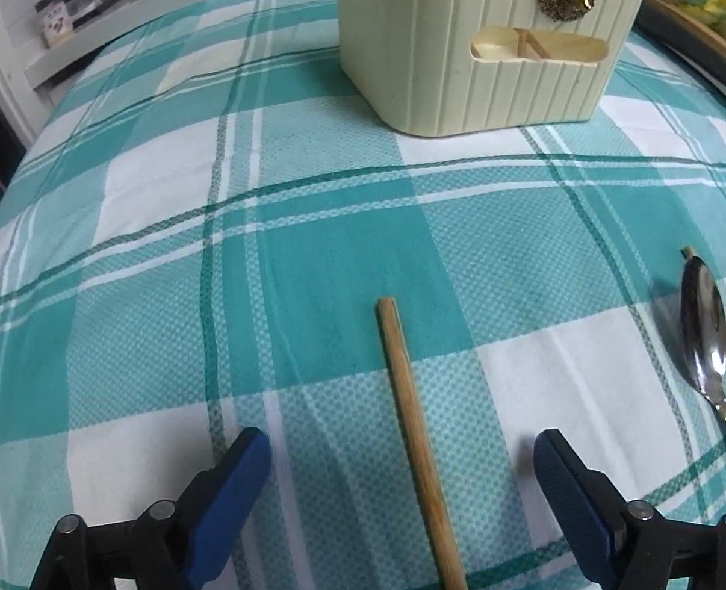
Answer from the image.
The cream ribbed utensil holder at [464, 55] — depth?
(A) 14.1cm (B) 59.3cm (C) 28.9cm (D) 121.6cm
(A)

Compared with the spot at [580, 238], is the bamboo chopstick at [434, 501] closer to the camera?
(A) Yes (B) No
(A)

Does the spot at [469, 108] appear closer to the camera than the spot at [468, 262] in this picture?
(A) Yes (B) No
(B)

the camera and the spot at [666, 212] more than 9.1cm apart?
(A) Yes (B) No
(A)

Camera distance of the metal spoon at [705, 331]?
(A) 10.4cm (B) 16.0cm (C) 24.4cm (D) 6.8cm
(A)

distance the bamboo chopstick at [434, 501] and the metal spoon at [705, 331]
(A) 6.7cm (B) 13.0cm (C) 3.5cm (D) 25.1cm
(B)

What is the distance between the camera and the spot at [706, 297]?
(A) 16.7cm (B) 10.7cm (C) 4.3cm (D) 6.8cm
(B)

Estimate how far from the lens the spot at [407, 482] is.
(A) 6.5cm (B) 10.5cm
(B)

